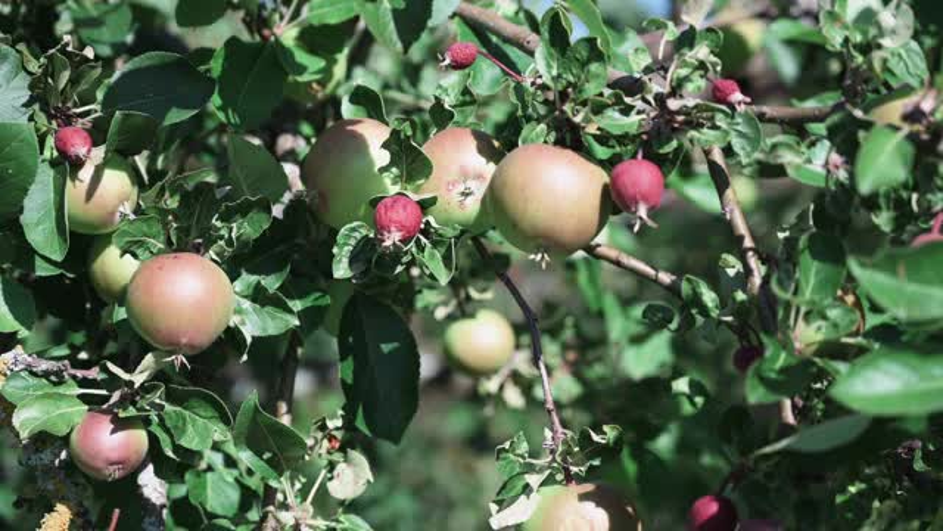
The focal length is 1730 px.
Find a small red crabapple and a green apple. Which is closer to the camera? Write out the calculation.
Small red crabapple: at (638, 189), depth ≈ 74.8 cm
Green apple: at (479, 342), depth ≈ 110.1 cm
Depths: 74.8 < 110.1
Answer: small red crabapple
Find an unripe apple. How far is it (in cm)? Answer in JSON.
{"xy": [548, 199], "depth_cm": 75.7}
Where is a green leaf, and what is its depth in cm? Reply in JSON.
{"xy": [377, 368], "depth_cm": 89.7}
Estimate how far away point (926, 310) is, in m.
0.649
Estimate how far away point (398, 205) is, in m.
0.776
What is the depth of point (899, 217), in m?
0.715
